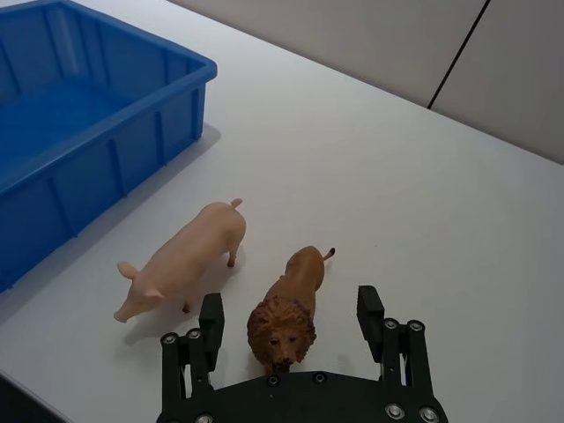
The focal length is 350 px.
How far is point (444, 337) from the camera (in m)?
0.240
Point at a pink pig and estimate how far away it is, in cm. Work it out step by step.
Location: (214, 233)
Opposite edges: (128, 290), (244, 221)
Size in the image = sqrt((244 - 128)**2 + (290 - 221)**2) = 135 px
Actual size ~ 7.7 cm
Distance from the camera = focal length * actual size / size in the image = 350 * 7.7 / 135 = 20.0 cm
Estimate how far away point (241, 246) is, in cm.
26.1
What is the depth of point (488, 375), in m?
0.227
